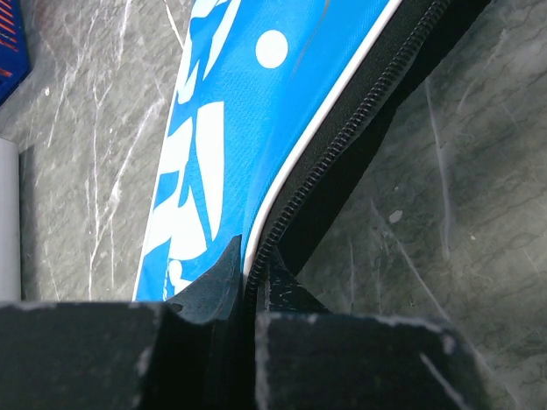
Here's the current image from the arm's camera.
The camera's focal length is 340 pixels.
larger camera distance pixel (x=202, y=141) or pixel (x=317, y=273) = Pixel (x=317, y=273).
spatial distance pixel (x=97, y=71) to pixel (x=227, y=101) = 0.25 metres.
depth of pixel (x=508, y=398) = 0.15 metres.
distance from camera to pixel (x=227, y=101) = 0.17 metres.
